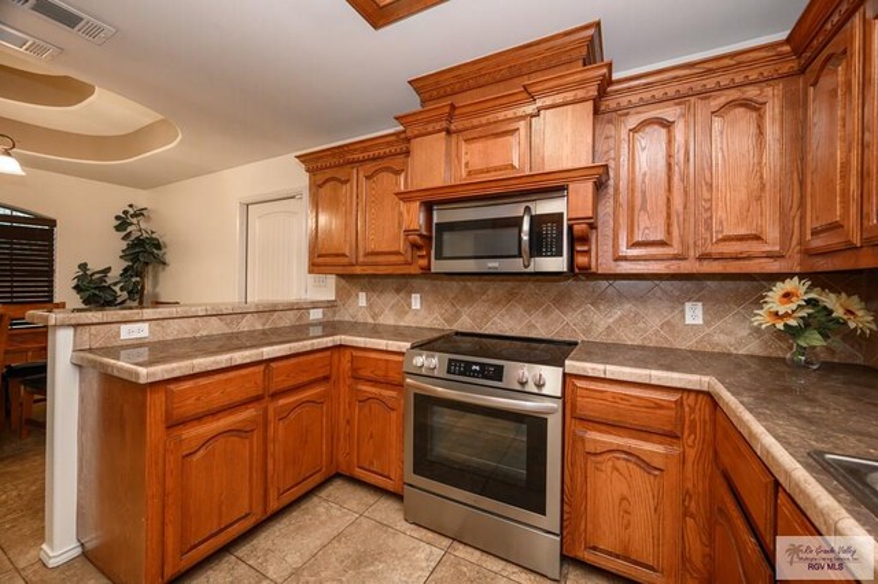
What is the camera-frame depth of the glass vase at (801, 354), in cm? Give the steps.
Edge pixels: (786, 355), (821, 361)
True span across the line of sight ≈ 14.6 cm
Apparent span = sqrt((821 - 786)^2 + (361 - 355)^2) = 36 px
Focal length ≈ 360 px
Distance = focal length * true span / apparent span = 360 * 14.6 / 36 = 146.0 cm
